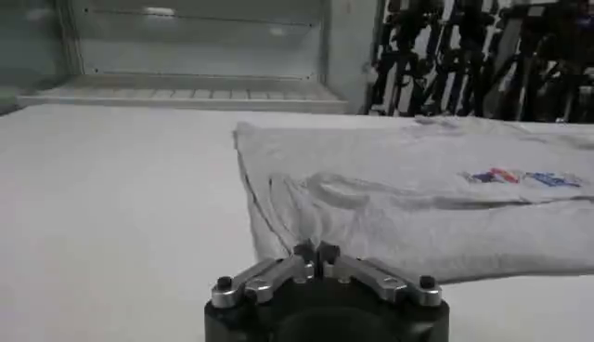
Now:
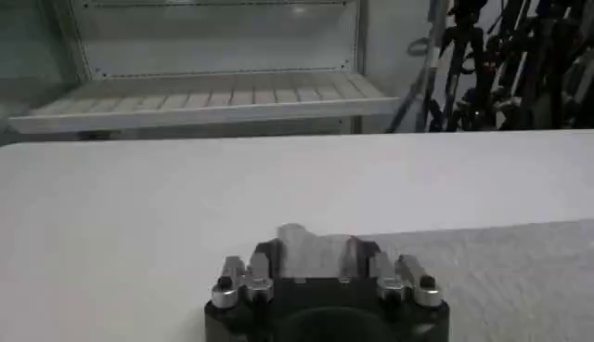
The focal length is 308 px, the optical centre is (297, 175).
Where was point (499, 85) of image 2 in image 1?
[432, 100]
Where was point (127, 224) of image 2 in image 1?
[147, 143]
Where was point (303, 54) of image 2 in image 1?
[276, 65]
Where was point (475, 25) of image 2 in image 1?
[412, 50]
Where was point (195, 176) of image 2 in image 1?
[189, 125]
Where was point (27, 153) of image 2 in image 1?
[60, 109]
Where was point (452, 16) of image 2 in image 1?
[394, 41]
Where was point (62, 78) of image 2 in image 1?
[57, 71]
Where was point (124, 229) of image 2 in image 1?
[145, 144]
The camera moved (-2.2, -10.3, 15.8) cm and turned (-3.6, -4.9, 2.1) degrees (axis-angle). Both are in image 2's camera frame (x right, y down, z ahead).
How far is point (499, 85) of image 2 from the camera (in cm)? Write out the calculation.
In image 1: (432, 100)
Lens distortion: small
Without the rotation = (432, 100) rotated by (3.6, 4.9, -2.1) degrees = (464, 70)
Parallax in x = 464 - 499 = -35 px
Pixels from centre = 464 - 297 = 167 px
Depth = (focal length * move right - pixels from centre * move ahead) / parallax = (308 * (-2.2) - 167 * 15.8) / (-35) = (-677.6 - 2638.6) / (-35) = -3316.2 / (-35) = 94.7 cm
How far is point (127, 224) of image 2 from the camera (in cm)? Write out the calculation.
In image 1: (147, 143)
Lens distortion: small
Without the rotation = (147, 143) rotated by (3.6, 4.9, -2.1) degrees = (176, 130)
Parallax in y = 130 - 224 = -94 px
Pixels from centre = 130 - 175 = -45 px
Depth = (focal length * move down - pixels from centre * move ahead) / parallax = (308 * (-10.3) - (-45) * 15.8) / (-94) = (-3172.4 - (-711)) / (-94) = -2461.4 / (-94) = 26.2 cm
